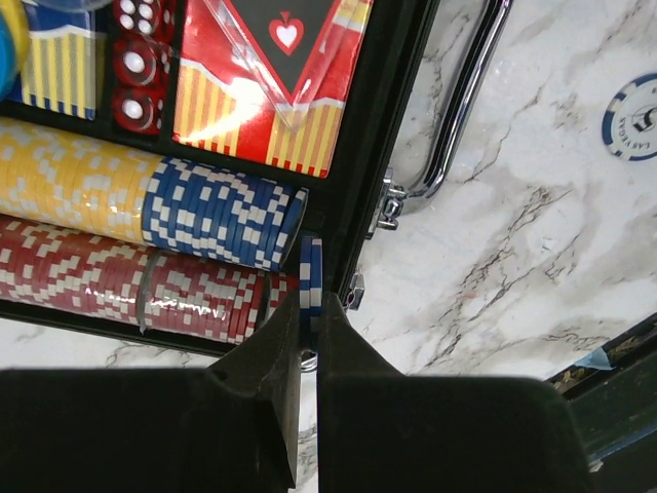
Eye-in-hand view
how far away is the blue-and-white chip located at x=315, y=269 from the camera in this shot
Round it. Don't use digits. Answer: Five inches
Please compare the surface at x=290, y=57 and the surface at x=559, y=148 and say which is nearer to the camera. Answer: The surface at x=290, y=57
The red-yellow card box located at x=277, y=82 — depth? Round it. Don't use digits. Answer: Six inches
